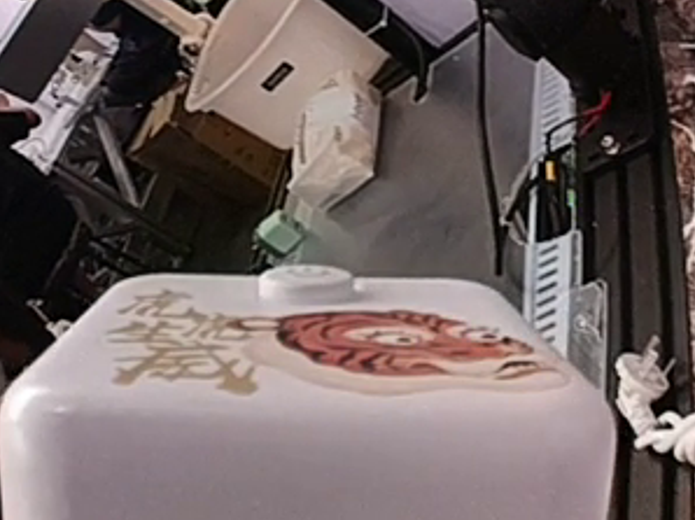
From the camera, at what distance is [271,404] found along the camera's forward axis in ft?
0.214

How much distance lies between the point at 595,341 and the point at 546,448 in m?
0.449

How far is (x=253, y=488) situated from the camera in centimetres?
6.4

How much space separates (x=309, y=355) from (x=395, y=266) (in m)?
0.653

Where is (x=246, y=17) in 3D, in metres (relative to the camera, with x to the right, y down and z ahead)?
(-0.142, -0.341, 1.088)

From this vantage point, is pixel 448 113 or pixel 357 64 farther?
pixel 357 64

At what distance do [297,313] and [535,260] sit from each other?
503 mm

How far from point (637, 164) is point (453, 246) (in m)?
0.184

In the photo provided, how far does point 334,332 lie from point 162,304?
2.3 cm

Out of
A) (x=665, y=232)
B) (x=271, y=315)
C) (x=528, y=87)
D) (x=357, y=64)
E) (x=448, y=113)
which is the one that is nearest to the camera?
(x=271, y=315)

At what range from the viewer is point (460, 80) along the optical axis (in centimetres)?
80.9

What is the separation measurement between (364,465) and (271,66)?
87.3 centimetres

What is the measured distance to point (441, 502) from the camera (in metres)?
0.064

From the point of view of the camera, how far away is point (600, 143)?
57.0cm

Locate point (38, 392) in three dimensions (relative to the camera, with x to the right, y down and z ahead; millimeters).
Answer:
(-26, 12, 64)

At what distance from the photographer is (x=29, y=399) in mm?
65

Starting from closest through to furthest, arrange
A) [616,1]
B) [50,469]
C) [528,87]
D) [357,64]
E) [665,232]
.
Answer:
[50,469], [665,232], [616,1], [528,87], [357,64]

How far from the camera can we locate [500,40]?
0.782m

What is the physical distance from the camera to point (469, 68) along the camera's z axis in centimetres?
80.8

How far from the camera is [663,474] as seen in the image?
1.318 feet

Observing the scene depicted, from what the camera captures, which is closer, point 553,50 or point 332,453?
point 332,453

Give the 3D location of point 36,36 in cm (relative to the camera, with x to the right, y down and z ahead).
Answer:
(-37.8, -26.8, 89.4)
